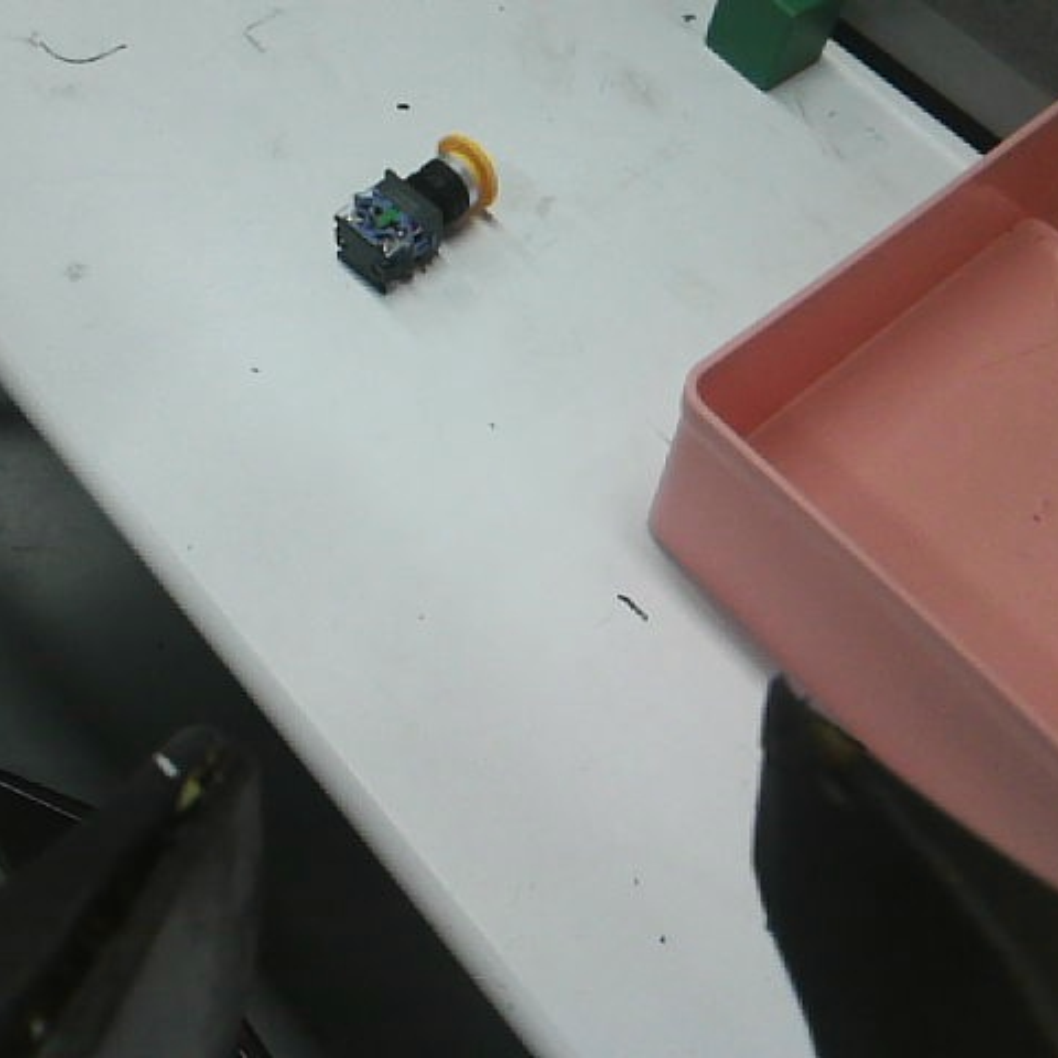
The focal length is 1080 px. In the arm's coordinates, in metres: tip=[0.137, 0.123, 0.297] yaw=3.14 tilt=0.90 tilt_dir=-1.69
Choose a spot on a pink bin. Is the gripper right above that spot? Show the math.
Pink bin: pixel (931, 472)
Going straight down, the gripper lands at: (395, 1034)
Gap right in the picture ~ 0.231 m
Gap up in the picture ~ 0.220 m
Picture right, in the arm's axes = (cos(yaw), sin(yaw)) = (cos(3.14), sin(3.14)) = (-1.000, 0.002)
Picture up, in the arm's axes = (-sin(yaw), cos(yaw)) = (-0.002, -1.000)
Move = gap right * picture right + gap up * picture up = 0.231 * (-1.000, 0.002) + 0.220 * (-0.002, -1.000) = (-0.231, -0.220) m
Target = tip + move = (0.137, 0.123) + (-0.231, -0.220) = (-0.094, -0.097) m
Distance to move = sqrt((-0.231)**2 + (-0.220)**2) = 0.319 m
Lined up (within 0.02 m)? 0.319 >= 0.02, so no
